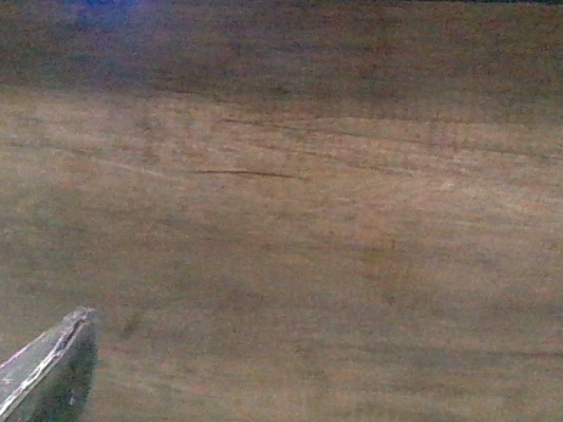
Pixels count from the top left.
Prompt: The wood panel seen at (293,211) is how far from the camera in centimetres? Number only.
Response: 40.0

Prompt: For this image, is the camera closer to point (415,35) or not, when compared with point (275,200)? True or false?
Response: True.

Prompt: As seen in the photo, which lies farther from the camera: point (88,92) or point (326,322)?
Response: point (326,322)

